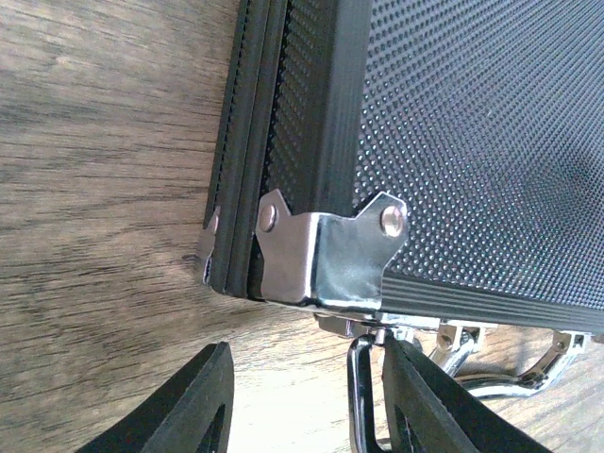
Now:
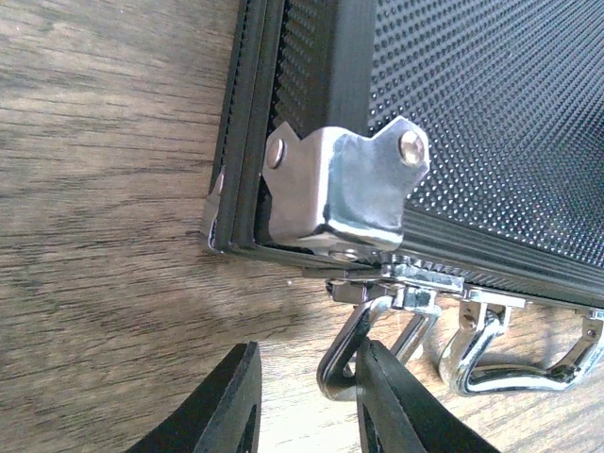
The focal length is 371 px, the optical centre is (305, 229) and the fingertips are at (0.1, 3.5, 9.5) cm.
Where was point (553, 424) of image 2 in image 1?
[522, 424]
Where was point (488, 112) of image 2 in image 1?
[466, 172]
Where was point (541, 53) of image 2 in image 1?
[519, 105]
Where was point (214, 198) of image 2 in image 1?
[210, 235]
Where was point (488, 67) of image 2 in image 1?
[467, 128]
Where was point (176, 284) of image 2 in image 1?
[173, 306]
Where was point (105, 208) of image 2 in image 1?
[106, 235]
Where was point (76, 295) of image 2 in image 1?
[80, 319]
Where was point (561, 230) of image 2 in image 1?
[528, 275]
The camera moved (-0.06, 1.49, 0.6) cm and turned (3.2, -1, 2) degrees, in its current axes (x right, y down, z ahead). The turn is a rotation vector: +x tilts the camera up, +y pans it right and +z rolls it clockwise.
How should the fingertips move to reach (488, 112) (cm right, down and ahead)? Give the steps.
Match in image 1: (466, 172)
Lens distortion: small
Without the rotation = (466, 172) rotated by (-3.2, 1, -2) degrees = (471, 187)
Disparity in y = 187 - 112 = 75 px
Pixels from centre = 187 - 229 = -42 px
Depth = (focal length · move down - pixels from centre · move ahead) / disparity = (371 · 1.49 - (-42) · 0.6) / 75 = (552.79 - (-25.2)) / 75 = 577.99 / 75 = 7.7 cm
Right of the camera = (x - centre x) · depth / focal length = (488 - 305) · 7.7 / 371 = 3.8 cm
Down from the camera = (y - centre y) · depth / focal length = (112 - 229) · 7.7 / 371 = -2.4 cm
Offset = (right, down, depth) - fingertips = (3.8, -2.4, 7.7) - (0.1, 3.5, 9.5) = (3.7, -5.9, -1.8) cm
Is that point where the fingertips would close? no
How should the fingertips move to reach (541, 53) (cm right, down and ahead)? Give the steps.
Match in image 1: (519, 105)
Lens distortion: small
Without the rotation = (519, 105) rotated by (-3.2, 1, -2) degrees = (520, 119)
Disparity in y = 119 - 53 = 66 px
Pixels from centre = 119 - 229 = -110 px
Depth = (focal length · move down - pixels from centre · move ahead) / disparity = (371 · 1.49 - (-110) · 0.6) / 66 = (552.79 - (-66)) / 66 = 618.79 / 66 = 9.4 cm
Right of the camera = (x - centre x) · depth / focal length = (541 - 305) · 9.4 / 371 = 6.0 cm
Down from the camera = (y - centre y) · depth / focal length = (53 - 229) · 9.4 / 371 = -4.5 cm
Offset = (right, down, depth) - fingertips = (6.0, -4.5, 9.4) - (0.1, 3.5, 9.5) = (5.9, -8.0, -0.1) cm
Is that point where the fingertips would close? no
